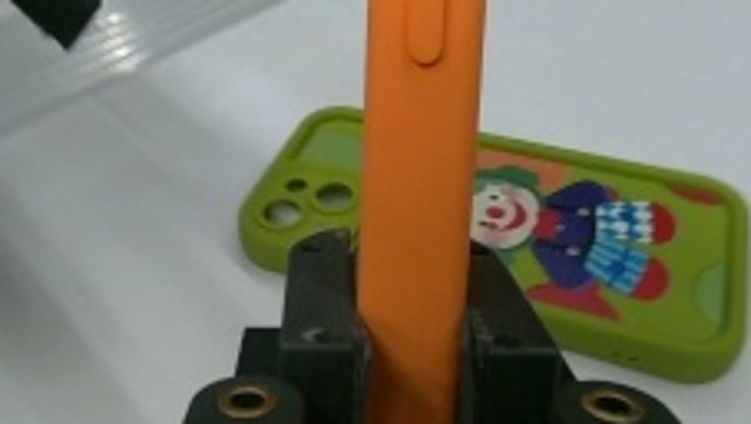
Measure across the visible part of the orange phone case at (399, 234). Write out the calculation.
Real size ≈ 1.1 cm
Opposite edges: (359, 233), (468, 236)
Size in pixels = √((468 - 359)² + (236 - 233)²) = 109 px
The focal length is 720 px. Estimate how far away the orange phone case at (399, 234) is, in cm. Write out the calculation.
Distance = focal length × real size / size in pixels = 720 × 1.1 / 109 = 7.3 cm
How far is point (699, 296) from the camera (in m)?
0.196
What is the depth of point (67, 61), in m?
0.334
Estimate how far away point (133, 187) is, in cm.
26.5
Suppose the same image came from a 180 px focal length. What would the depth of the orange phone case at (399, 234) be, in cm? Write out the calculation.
Distance = focal length × real size / size in pixels = 180 × 1.1 / 109 = 1.8 cm
